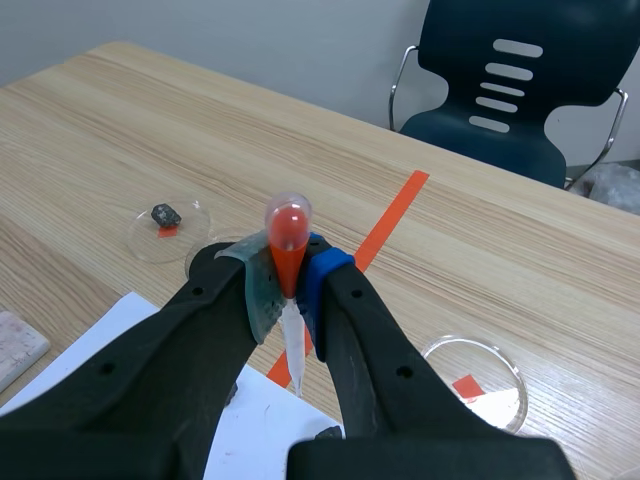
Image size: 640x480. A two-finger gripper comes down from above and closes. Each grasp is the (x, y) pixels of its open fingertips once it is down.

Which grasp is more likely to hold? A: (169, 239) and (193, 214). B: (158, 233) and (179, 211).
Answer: B

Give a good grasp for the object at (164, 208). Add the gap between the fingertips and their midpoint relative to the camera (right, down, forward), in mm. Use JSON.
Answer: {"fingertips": [[155, 234], [178, 209]], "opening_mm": 41, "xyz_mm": [-178, -18, 437]}

